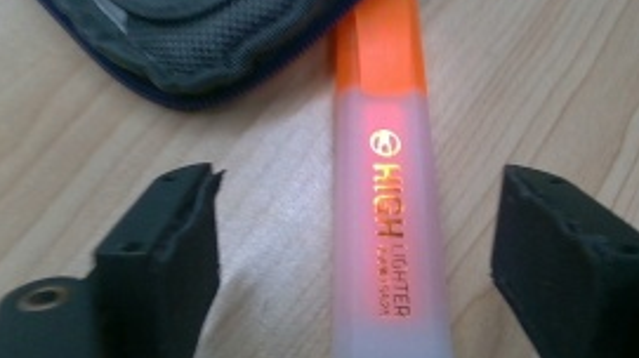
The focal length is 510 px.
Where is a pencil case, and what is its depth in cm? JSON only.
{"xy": [194, 5], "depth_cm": 13.4}
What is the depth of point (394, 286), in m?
0.109
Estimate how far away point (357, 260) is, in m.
0.113
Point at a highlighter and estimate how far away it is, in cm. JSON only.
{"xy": [392, 349], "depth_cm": 10.4}
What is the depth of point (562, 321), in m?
0.080
